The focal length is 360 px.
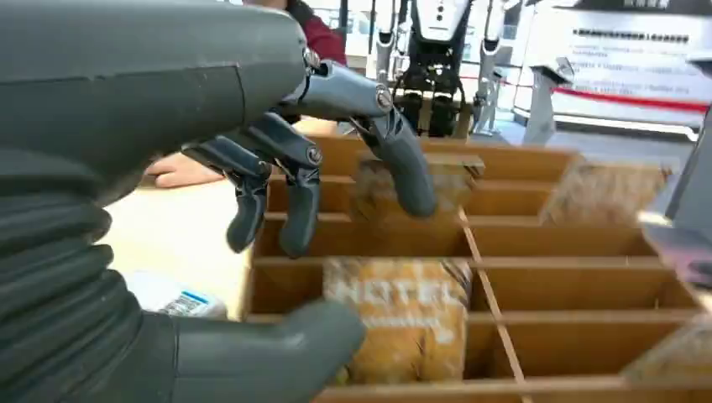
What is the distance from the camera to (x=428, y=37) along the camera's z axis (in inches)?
60.07

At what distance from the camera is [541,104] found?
232.9 centimetres

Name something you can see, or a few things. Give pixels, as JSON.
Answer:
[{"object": "card", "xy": [398, 315]}]

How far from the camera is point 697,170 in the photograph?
108.6cm

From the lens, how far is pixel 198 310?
0.724 feet

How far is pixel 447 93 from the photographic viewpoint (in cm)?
169.8
